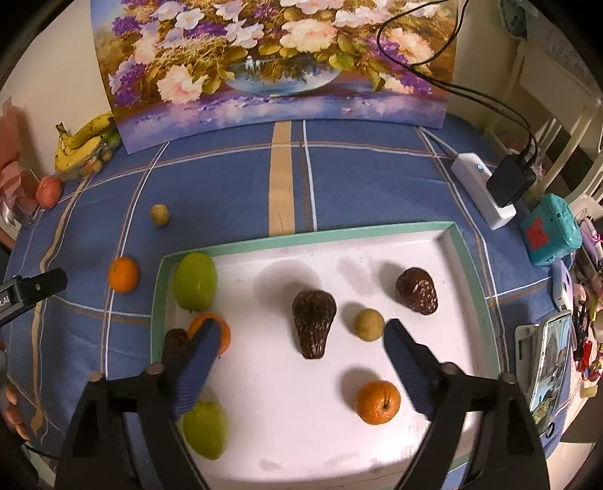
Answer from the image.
| camera depth of the spot at pixel (x=294, y=326) | 0.186 m |
| further back: the spot at pixel (x=461, y=413) or the spot at pixel (x=346, y=133) | the spot at pixel (x=346, y=133) |
| depth reading for the spot at pixel (x=221, y=363) | 0.172 m |
| shallower of the spot at pixel (x=343, y=414) and the spot at pixel (x=470, y=276) | the spot at pixel (x=343, y=414) |
| the spot at pixel (x=439, y=386) range from camera | 0.060 m |
| 3D distance between the spot at pixel (x=343, y=414) and the spot at pixel (x=346, y=133) | 0.339 m |
